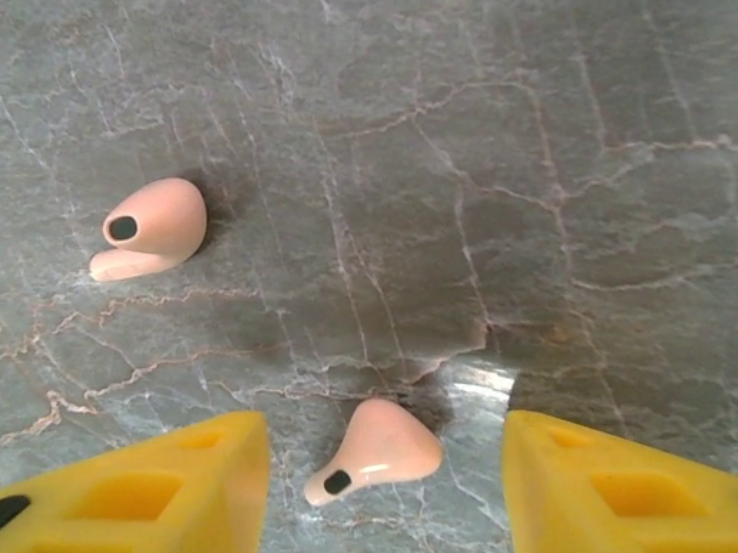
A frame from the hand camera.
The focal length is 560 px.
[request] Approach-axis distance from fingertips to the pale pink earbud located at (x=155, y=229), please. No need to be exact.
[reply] Approx. 0.01m
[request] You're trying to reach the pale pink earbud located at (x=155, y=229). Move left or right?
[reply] Left
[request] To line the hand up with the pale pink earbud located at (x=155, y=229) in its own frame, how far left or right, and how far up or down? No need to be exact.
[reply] 0.04m to the left / 0.03m up
